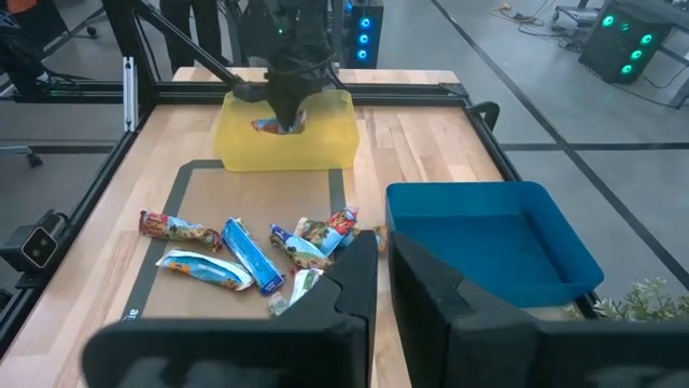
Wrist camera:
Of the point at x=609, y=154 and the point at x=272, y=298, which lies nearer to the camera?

point at x=272, y=298

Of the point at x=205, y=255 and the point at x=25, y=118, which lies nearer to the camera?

point at x=205, y=255

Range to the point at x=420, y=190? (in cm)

54

